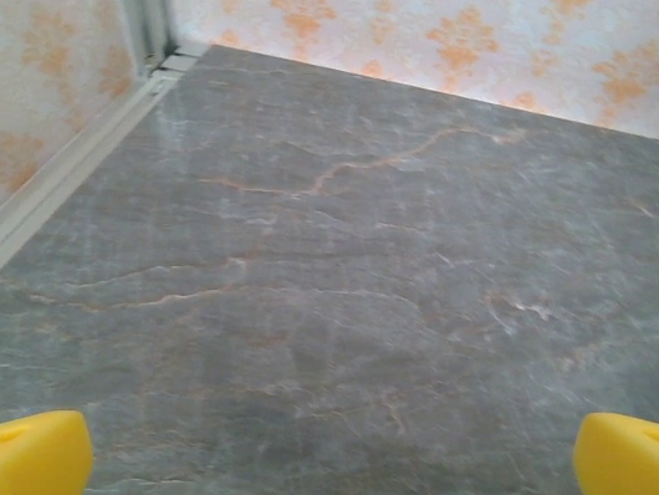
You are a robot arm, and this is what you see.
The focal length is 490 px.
Tell me how far into the scene the metal rail at [32, 199] sits, measured from the camera.
(1) 321 mm
(2) 216 mm
(1)
How much distance separates the camera from the point at [594, 168]?
(1) 375 mm
(2) 218 mm
(3) 127 mm
(4) 74 mm
(1)
What's the depth to the point at [430, 294]?
(1) 469 mm
(2) 168 mm
(3) 281 mm
(4) 101 mm
(3)
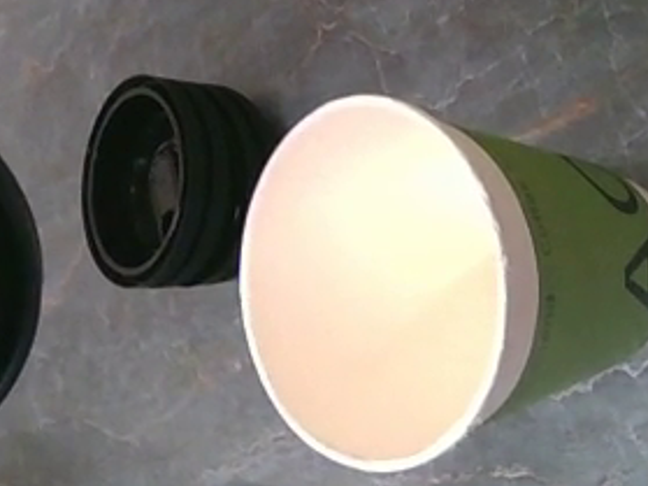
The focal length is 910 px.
Tell me how far into the scene the cup at [586, 287] sits, measured from the camera.
(1) 215 mm
(2) 68 mm
(3) 121 mm
(4) 381 mm
(1)
How much distance separates the camera from the point at [186, 38]?
(1) 456 mm
(2) 856 mm
(1)
What's the depth to the point at [189, 19]?
(1) 454 mm
(2) 222 mm
(1)
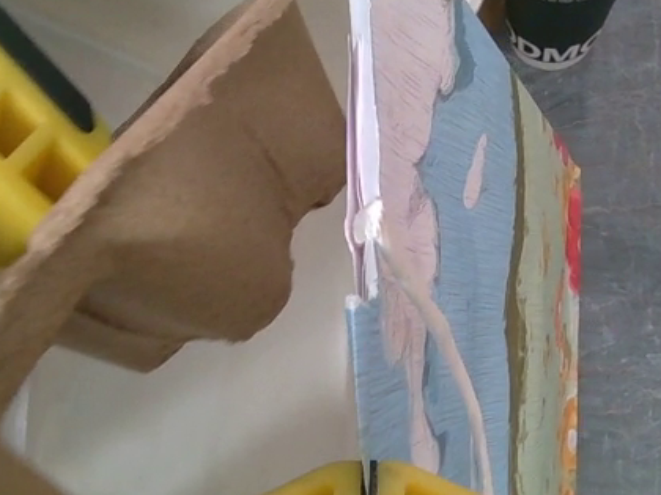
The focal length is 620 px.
Tell me how far into the scene the carrier at [180, 250] sits, measured from the camera.
(1) 106 mm
(2) 61 mm
(3) 35 mm
(4) 184 mm
(1)
How much distance separates the camera from the point at [66, 211]?
(1) 132 mm
(2) 64 mm
(3) 92 mm
(4) 189 mm
(3)
What's the depth to the point at [136, 473]?
(1) 870 mm
(2) 441 mm
(3) 224 mm
(2)
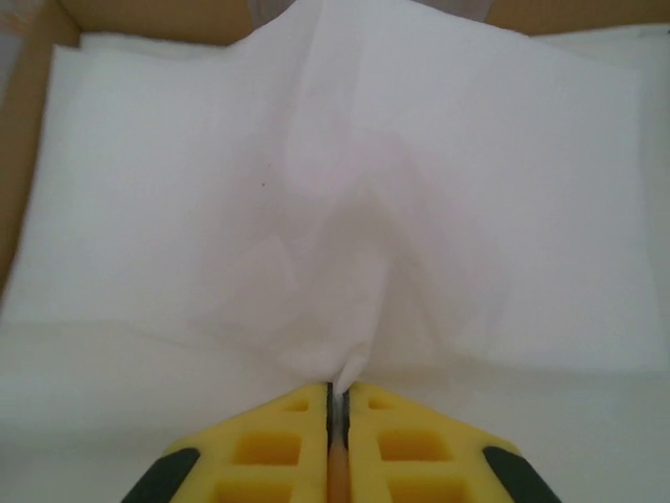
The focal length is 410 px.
Tell me how far into the scene the point at [98, 446] sits, measured from the camera.
(1) 212 mm
(2) 102 mm
(2)
How much distance separates the camera from the cardboard box at [26, 136]?
(1) 124 mm
(2) 69 mm
(1)
What's the depth to the point at [276, 22]?
(1) 233 mm
(2) 134 mm
(2)
